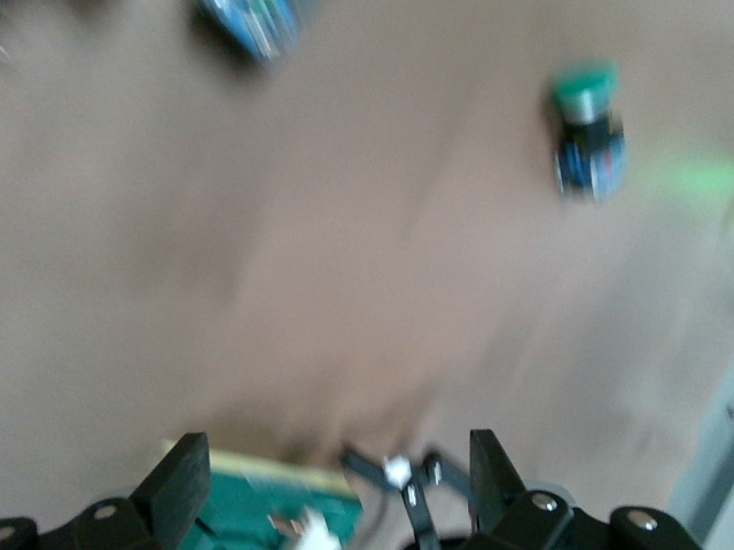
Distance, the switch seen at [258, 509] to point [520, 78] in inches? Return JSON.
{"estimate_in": 11.0}
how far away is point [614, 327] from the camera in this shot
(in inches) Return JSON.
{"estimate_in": 16.0}
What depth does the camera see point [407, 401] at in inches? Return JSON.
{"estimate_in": 11.7}
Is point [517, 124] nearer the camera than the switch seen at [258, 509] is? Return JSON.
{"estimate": false}
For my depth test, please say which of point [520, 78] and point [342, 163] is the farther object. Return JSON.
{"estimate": "point [520, 78]"}
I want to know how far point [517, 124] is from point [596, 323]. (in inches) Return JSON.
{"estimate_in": 8.2}
